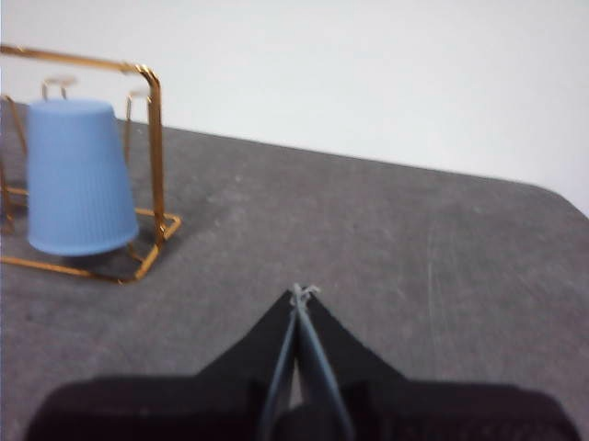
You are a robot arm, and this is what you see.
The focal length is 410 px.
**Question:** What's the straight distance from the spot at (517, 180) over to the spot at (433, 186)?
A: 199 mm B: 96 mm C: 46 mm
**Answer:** A: 199 mm

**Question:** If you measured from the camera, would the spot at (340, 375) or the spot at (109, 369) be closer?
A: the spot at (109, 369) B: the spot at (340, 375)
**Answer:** B: the spot at (340, 375)

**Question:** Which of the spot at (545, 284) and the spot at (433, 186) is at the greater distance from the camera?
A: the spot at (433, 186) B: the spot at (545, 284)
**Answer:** A: the spot at (433, 186)

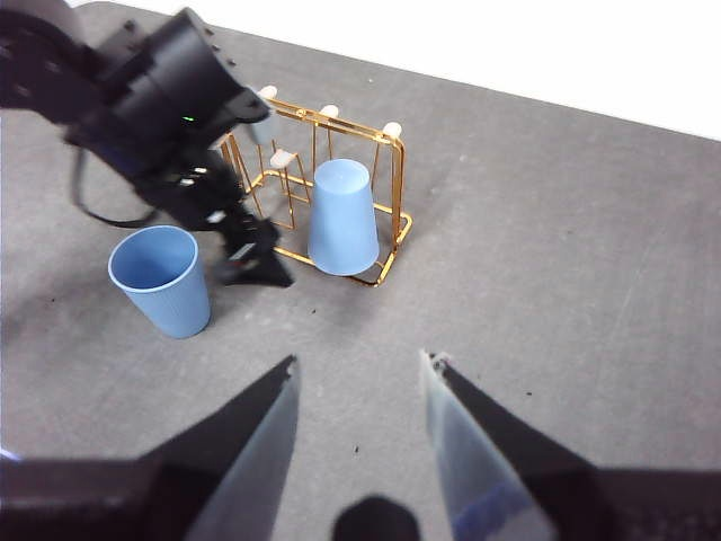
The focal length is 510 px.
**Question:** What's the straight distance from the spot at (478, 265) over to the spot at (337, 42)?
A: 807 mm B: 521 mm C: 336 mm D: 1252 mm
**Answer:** B: 521 mm

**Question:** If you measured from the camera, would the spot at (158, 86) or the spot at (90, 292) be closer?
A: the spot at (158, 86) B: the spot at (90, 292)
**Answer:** A: the spot at (158, 86)

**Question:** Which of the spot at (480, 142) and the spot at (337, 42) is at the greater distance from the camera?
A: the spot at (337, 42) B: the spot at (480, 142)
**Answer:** A: the spot at (337, 42)

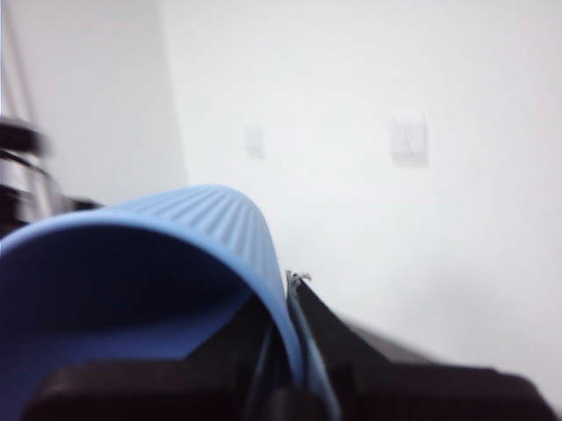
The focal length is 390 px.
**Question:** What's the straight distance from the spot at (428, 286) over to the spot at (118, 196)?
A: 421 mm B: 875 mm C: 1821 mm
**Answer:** B: 875 mm

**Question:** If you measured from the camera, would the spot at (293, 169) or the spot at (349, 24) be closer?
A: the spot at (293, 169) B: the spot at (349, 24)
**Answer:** B: the spot at (349, 24)

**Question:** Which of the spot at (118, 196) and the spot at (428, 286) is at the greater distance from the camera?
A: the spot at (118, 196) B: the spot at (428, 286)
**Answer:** A: the spot at (118, 196)

